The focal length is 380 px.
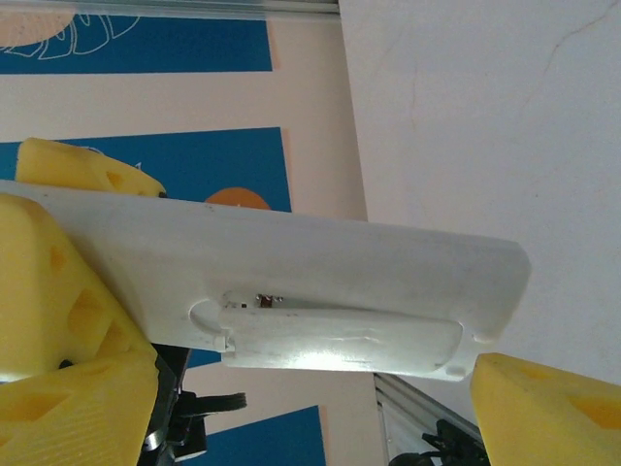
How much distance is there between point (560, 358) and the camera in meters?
0.359

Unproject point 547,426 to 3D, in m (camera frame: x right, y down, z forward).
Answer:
(0.041, 0.033, 0.065)

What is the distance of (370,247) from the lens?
0.298 ft

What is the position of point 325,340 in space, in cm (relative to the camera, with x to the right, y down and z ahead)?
(0.4, 2.8, 10.0)

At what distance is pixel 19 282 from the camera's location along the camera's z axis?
76mm

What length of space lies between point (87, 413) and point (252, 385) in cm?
67.2

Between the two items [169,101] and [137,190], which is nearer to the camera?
[137,190]

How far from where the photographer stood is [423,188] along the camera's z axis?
1.744 feet

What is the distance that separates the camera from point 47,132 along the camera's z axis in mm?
610

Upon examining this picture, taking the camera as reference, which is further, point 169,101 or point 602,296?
point 169,101

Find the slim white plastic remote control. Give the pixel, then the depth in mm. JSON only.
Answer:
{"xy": [319, 261], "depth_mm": 90}

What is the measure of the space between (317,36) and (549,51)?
523 mm

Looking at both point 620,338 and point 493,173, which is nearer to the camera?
point 620,338

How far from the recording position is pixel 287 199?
72.4 centimetres

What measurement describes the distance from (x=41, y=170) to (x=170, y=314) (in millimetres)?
46

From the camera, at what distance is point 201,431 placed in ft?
0.634

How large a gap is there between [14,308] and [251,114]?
2.228ft

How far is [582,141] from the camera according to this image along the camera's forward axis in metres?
0.312
